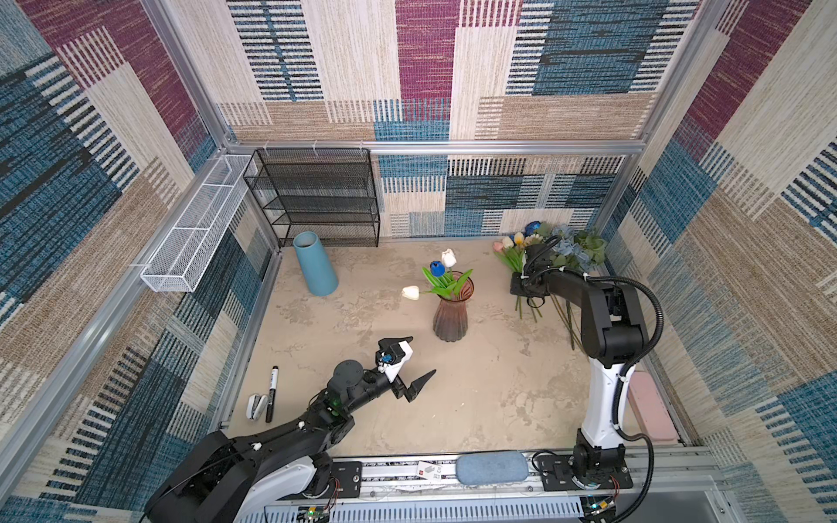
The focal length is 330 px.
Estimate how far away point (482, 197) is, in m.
1.154
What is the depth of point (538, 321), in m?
1.017
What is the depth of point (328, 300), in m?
1.069
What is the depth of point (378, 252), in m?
1.192
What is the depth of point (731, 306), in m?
0.716
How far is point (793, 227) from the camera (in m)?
0.593
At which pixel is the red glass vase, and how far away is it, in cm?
(450, 324), 102.9 cm
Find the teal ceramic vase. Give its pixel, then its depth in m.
(322, 280), 1.050 m
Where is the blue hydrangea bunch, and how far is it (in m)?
(573, 248), 1.083 m
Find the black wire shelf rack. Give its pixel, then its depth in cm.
(327, 195), 112.7 cm
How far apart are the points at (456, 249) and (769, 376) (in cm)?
83.8
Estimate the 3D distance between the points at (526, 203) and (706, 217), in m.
0.517
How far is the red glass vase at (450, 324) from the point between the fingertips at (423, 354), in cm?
26.5
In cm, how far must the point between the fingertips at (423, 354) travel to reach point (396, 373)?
10.9
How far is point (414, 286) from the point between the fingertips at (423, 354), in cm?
15.9
